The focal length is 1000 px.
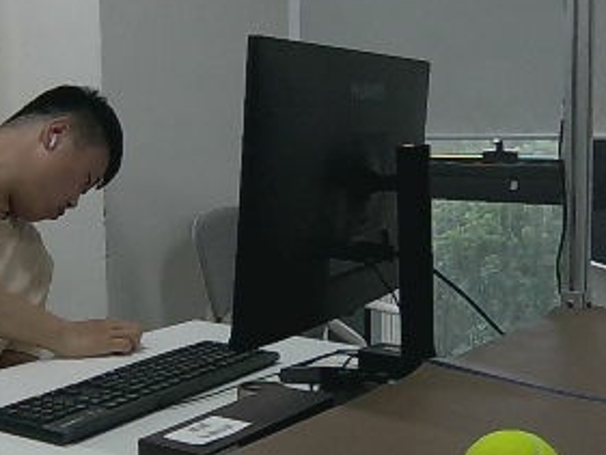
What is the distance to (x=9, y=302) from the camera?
1.459 metres

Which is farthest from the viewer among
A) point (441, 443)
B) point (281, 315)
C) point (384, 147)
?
point (384, 147)

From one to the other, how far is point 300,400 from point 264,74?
35.2 centimetres

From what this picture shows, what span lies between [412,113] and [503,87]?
131.2 cm

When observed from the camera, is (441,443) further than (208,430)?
No

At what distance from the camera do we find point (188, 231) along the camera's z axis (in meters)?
2.610

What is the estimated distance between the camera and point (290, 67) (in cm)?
102.5

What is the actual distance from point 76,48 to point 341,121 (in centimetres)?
139.4

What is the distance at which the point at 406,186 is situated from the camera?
3.862 feet

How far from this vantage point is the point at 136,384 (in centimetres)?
130.5

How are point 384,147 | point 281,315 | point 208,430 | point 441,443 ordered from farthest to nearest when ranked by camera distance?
point 384,147 > point 281,315 > point 208,430 > point 441,443

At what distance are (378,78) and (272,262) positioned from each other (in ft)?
1.076

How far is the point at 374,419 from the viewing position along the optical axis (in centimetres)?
89.2

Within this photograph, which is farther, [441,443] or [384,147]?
[384,147]

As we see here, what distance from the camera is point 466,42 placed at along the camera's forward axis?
264.2 centimetres

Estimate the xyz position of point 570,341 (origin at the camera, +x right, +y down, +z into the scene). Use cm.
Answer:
(30.9, 13.2, 116.8)

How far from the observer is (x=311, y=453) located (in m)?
0.804

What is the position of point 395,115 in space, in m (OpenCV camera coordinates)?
(0.120, -0.146, 1.303)

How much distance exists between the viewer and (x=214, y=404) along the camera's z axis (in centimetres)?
127.6

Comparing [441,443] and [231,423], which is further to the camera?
[231,423]

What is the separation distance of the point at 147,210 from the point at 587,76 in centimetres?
138.2

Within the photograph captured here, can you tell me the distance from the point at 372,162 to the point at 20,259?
67.7 cm

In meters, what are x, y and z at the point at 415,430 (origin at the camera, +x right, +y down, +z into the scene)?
(0.096, 0.174, 0.865)
